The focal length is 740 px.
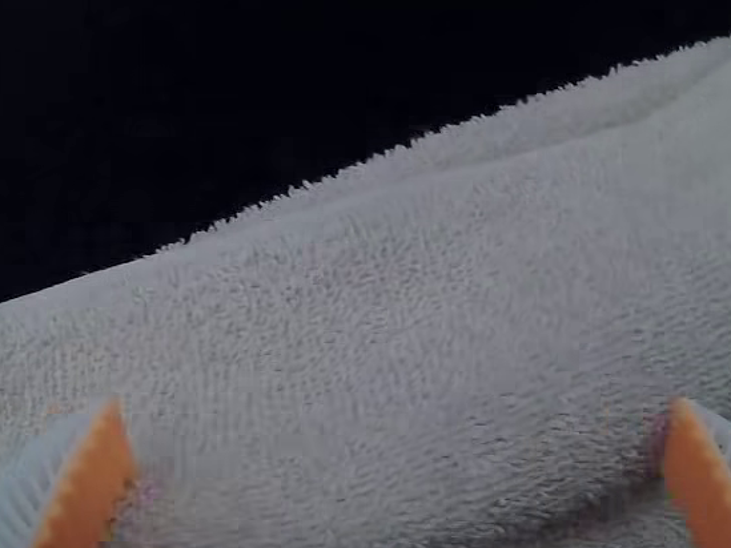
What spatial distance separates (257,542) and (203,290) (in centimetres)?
5.0

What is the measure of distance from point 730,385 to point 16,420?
0.463 ft

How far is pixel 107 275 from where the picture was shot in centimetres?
14.2

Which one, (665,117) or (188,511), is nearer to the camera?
(188,511)

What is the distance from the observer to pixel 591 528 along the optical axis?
0.399 ft

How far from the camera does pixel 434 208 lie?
0.146 metres

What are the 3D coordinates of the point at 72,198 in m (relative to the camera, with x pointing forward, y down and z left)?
(0.171, -0.020, 0.075)

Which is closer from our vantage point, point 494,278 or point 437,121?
point 494,278

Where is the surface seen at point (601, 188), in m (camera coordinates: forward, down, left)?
(0.143, -0.018, -0.048)

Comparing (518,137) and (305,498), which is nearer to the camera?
(305,498)

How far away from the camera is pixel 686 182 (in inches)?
5.54

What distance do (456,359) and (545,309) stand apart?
0.063ft

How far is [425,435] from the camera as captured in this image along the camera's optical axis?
12.6 cm

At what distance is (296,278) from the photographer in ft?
0.462

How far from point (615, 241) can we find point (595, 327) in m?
0.019

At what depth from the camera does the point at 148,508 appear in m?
0.123

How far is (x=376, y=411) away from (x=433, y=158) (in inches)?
2.19

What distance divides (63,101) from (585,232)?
0.484 ft

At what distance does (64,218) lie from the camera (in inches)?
6.63

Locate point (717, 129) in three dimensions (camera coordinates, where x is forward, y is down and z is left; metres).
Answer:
(0.145, -0.033, -0.078)

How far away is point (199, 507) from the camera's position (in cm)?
12.3
